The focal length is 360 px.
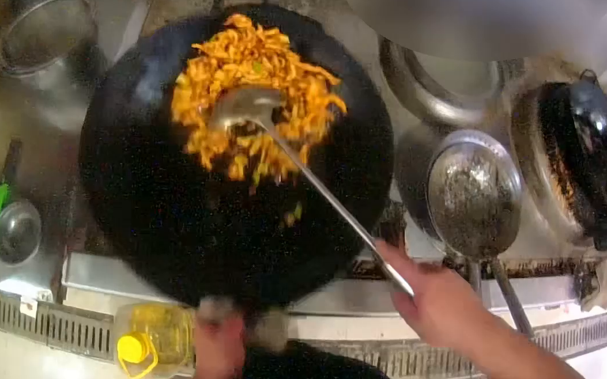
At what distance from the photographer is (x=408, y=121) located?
0.853 m

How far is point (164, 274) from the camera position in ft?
2.034

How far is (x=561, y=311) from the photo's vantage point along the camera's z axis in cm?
155.9

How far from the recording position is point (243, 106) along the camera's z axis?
53.6 centimetres

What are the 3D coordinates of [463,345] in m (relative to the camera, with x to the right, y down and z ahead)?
(0.167, 0.159, 0.312)

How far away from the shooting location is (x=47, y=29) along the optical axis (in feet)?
1.935

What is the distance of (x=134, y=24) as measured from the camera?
821mm

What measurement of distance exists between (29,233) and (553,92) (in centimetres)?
147.4

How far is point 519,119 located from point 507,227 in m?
0.359

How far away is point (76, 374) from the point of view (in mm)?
1040

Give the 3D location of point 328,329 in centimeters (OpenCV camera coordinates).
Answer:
(10.7, 56.6, 135.6)

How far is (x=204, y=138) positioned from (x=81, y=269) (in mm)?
373

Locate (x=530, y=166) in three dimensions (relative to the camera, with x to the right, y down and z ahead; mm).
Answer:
(632, -63, 838)

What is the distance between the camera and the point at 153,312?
47.38 inches

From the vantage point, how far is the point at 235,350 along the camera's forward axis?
39.8 centimetres
